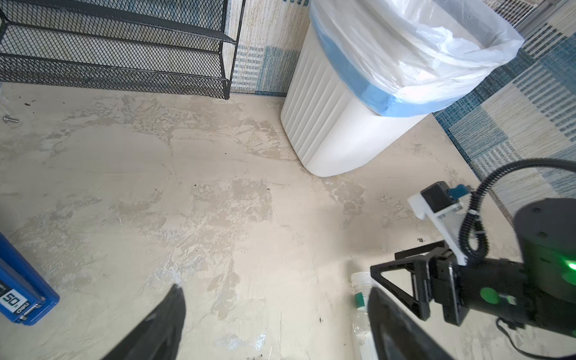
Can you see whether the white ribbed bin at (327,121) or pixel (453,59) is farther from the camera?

The white ribbed bin at (327,121)

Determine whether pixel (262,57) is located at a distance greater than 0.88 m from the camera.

Nope

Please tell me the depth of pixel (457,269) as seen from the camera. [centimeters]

26.4 cm

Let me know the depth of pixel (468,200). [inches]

10.6 in

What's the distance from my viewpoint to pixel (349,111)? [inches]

12.4 in

